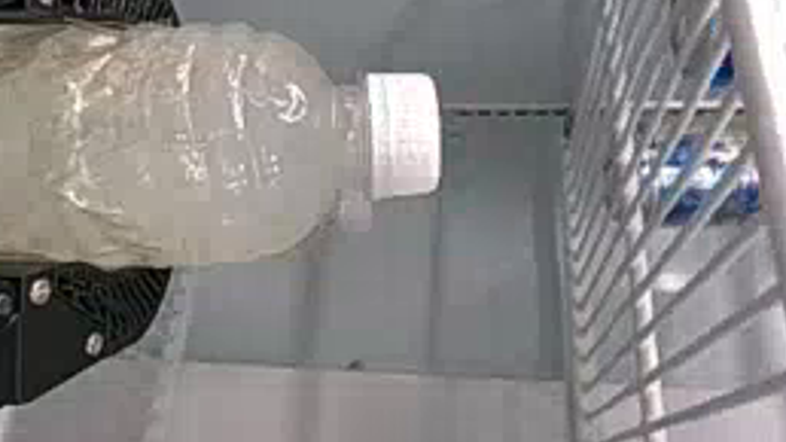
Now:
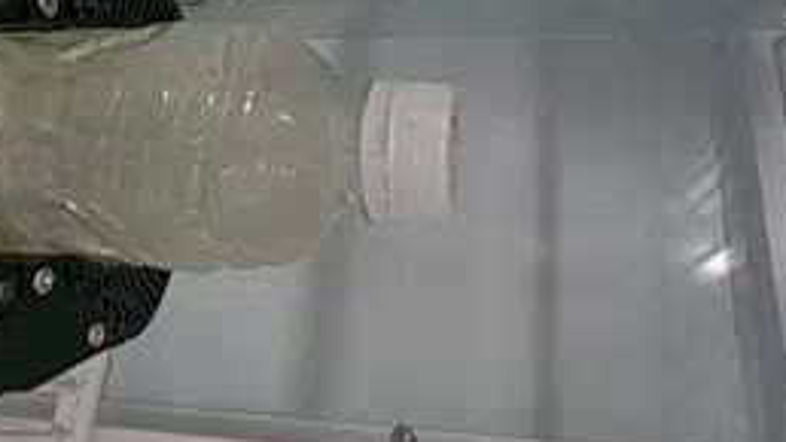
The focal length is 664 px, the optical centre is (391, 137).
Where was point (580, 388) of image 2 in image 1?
[452, 336]
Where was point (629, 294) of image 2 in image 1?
[480, 285]
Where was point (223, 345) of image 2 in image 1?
[252, 320]
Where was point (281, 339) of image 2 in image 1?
[286, 315]
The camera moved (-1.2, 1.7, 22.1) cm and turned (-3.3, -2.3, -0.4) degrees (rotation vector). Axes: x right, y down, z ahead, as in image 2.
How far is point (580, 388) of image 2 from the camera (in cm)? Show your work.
Same point in image 1: (452, 336)
Lens distortion: small
With the camera's turn undone = (452, 336) rotated by (3.3, 2.3, 0.4) degrees = (477, 296)
Parallax in x = 477 - 580 = -103 px
Pixels from centre = 477 - 391 = 86 px
Depth = (focal length * move right - pixels from centre * move ahead) / parallax = (664 * (-1.2) - 86 * 22.1) / (-103) = (-796.8 - 1900.6) / (-103) = -2697.4 / (-103) = 26.2 cm
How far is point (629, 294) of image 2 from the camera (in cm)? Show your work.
Same point in image 1: (480, 285)
Lens distortion: small
With the camera's turn undone = (480, 285) rotated by (3.3, 2.3, 0.4) degrees = (505, 247)
Parallax in x = 505 - 629 = -124 px
Pixels from centre = 505 - 391 = 114 px
Depth = (focal length * move right - pixels from centre * move ahead) / parallax = (664 * (-1.2) - 114 * 22.1) / (-124) = (-796.8 - 2519.4) / (-124) = -3316.2 / (-124) = 26.7 cm
